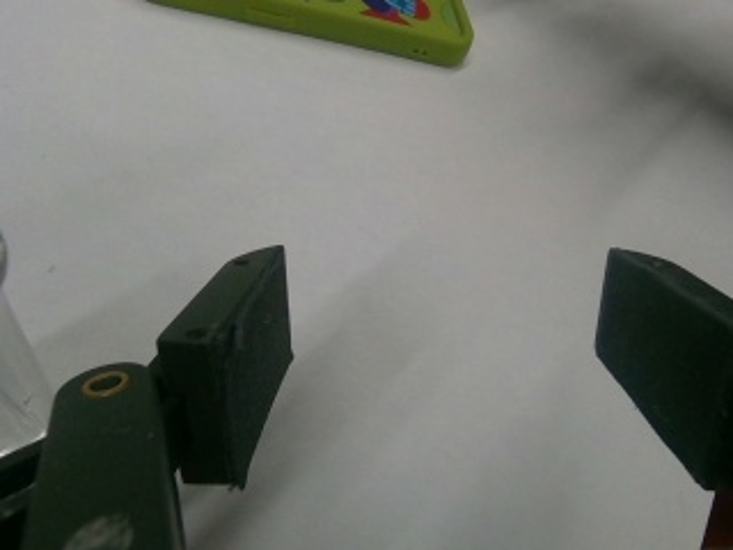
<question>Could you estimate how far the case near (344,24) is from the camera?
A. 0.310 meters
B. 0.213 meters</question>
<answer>B.</answer>
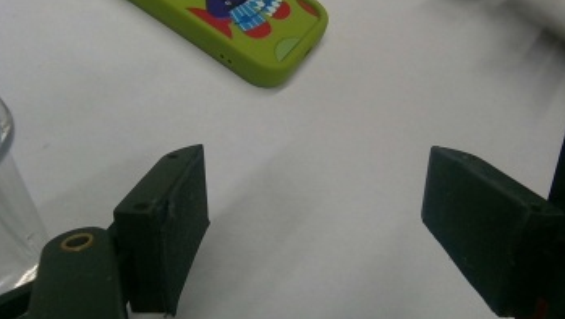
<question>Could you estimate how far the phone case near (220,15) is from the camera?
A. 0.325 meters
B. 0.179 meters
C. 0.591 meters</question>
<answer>B.</answer>
